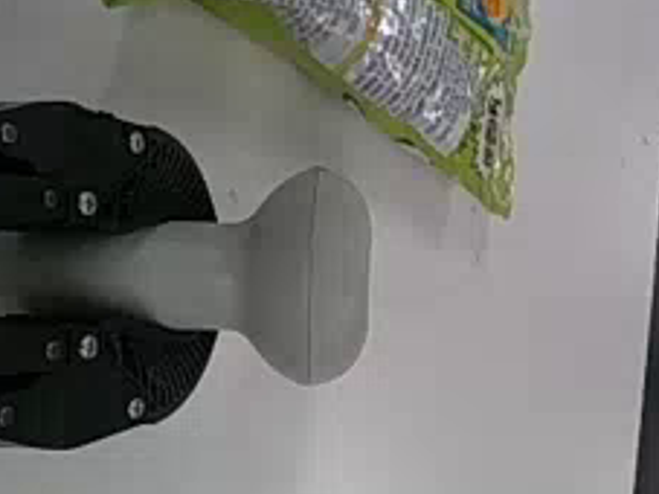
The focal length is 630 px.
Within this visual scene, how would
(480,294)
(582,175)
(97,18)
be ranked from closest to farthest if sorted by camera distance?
(97,18), (480,294), (582,175)

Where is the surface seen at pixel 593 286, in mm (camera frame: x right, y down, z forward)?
(199, 29, 454)

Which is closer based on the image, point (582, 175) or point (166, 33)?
point (166, 33)

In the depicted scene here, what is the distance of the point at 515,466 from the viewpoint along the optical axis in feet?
1.305

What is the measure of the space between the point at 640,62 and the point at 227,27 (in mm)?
369

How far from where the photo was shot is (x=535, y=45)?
0.424m

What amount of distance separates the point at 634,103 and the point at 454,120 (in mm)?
270

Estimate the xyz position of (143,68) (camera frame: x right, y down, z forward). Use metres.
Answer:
(-0.076, -0.074, 0.277)

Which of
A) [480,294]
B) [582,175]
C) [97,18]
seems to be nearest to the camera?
[97,18]

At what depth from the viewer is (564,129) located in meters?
0.439

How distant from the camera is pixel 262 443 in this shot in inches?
11.83

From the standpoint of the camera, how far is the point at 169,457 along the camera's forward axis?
10.94 inches

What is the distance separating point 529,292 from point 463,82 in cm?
16.7

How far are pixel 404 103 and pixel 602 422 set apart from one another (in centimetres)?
30.9

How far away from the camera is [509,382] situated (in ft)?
1.307

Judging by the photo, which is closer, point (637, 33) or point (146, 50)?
point (146, 50)

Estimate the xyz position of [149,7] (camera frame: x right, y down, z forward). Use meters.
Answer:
(-0.074, -0.100, 0.279)

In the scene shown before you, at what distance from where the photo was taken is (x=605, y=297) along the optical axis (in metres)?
0.462

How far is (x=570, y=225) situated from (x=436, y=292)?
0.142 meters

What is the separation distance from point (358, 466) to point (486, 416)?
100mm

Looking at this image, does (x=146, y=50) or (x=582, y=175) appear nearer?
(x=146, y=50)

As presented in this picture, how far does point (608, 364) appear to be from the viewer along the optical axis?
46.2 cm

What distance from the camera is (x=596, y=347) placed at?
1.492 feet
